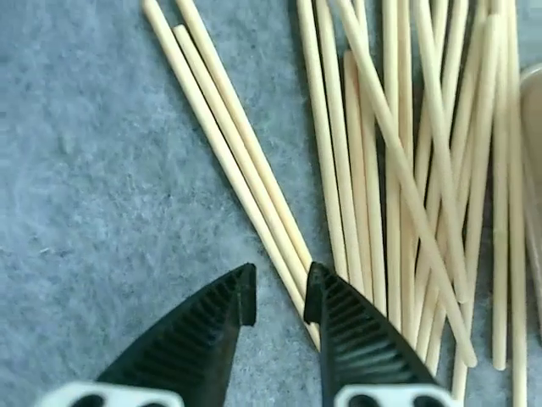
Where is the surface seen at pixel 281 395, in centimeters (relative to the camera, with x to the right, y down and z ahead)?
(0.1, 8.6, 17.3)

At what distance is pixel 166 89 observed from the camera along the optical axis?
14.9cm

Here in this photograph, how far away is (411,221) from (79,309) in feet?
0.47

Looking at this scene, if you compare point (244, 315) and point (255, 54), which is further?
point (255, 54)

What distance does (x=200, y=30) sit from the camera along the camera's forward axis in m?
0.14

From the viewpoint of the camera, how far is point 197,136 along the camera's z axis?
15.2 centimetres

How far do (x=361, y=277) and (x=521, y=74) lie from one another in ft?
0.37

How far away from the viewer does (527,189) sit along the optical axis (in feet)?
0.55

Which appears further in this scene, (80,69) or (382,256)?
(382,256)

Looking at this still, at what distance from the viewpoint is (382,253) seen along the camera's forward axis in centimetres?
16.6

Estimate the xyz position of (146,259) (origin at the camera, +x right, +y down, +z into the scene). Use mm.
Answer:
(-54, 22, 156)

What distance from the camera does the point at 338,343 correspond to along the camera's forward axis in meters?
0.09

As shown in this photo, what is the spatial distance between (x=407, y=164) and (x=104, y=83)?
123 millimetres

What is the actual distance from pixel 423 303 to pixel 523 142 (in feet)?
0.27

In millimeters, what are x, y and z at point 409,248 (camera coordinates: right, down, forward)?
(56, 19, 165)

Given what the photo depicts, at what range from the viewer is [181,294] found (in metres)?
0.16

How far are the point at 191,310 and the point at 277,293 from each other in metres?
0.07

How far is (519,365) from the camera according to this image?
0.600ft

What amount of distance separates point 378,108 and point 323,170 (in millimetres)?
33

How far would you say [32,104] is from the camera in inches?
5.61
